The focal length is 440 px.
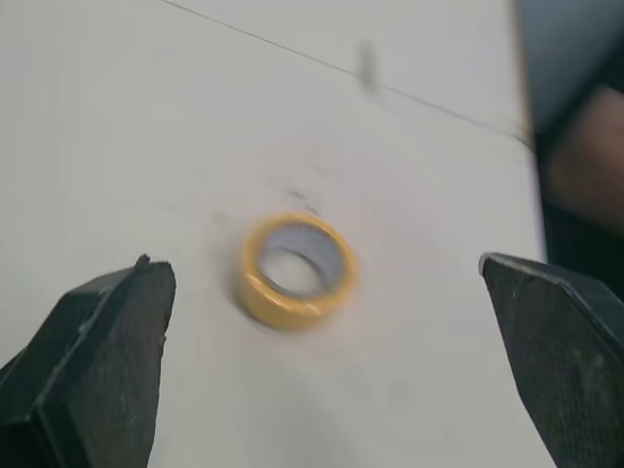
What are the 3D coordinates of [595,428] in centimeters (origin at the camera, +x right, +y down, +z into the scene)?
(4.1, 2.8, 6.4)

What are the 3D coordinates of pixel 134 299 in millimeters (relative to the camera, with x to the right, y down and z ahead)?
(-31, 11, 75)

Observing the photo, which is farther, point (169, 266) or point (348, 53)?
point (348, 53)

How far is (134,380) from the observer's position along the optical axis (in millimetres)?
72

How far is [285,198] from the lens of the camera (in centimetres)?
21.2

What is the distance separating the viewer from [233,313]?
166mm

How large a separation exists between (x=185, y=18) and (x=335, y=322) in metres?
0.224

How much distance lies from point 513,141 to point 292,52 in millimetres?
163

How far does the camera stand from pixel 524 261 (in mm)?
89

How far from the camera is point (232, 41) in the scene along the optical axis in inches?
11.16

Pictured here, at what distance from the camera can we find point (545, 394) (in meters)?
0.076

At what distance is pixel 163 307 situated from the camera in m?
0.094

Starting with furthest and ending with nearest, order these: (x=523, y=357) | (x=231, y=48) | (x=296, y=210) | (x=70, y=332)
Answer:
(x=231, y=48) > (x=296, y=210) > (x=523, y=357) > (x=70, y=332)

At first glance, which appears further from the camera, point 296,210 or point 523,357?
point 296,210

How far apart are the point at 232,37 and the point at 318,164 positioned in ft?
0.387

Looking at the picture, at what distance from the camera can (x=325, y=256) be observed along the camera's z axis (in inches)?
7.58

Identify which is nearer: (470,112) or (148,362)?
(148,362)

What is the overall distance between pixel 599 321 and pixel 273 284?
116mm

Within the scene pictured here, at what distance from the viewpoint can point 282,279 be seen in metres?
0.183

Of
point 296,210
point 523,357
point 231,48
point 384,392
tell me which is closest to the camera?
point 523,357

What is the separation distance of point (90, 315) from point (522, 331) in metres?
0.076

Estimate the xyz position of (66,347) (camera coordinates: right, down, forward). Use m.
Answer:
(-0.033, 0.015, 0.059)

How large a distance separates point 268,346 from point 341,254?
0.050 meters
